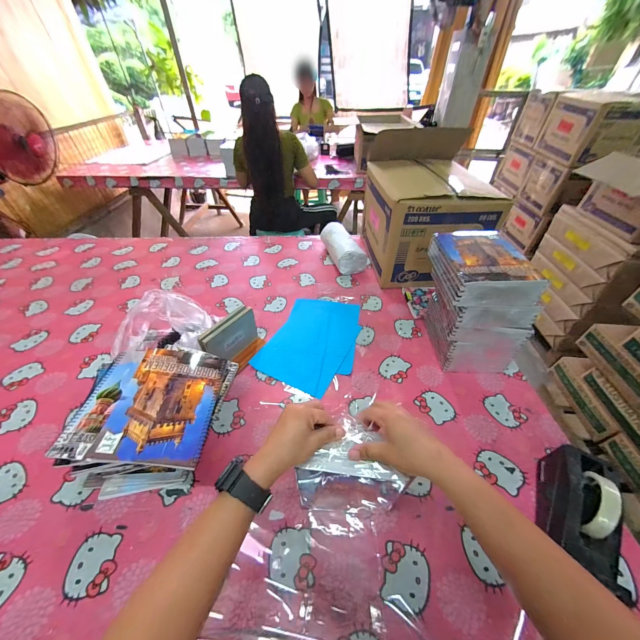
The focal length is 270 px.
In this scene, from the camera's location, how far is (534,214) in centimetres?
180.1

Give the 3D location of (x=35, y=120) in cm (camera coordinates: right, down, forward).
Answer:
(-160.4, -112.7, 151.4)

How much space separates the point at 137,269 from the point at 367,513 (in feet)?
3.616

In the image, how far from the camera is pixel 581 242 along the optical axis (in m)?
1.481

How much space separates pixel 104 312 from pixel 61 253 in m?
0.549

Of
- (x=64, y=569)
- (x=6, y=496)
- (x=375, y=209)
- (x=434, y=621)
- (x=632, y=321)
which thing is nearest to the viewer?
(x=434, y=621)

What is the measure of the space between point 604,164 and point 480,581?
1.909m

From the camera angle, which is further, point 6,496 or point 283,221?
point 283,221

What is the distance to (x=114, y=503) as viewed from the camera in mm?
488

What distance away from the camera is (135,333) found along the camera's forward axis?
0.726m

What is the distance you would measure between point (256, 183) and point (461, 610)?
1.870m

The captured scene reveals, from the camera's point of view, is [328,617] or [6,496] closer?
[328,617]

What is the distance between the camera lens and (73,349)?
745 mm

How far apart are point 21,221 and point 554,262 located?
3.408 m

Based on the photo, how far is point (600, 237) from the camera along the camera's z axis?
1375 mm

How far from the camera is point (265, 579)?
420 mm

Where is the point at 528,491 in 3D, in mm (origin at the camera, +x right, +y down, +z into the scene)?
(389, 321, 501)

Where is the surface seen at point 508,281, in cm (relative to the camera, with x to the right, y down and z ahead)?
(34.0, -6.9, 48.5)

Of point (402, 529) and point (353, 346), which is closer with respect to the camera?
point (402, 529)

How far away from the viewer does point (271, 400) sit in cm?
63.8

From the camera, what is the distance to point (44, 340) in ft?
2.544

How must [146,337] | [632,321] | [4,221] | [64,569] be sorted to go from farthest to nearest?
[4,221] → [632,321] → [146,337] → [64,569]

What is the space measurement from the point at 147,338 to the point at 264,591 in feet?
2.116
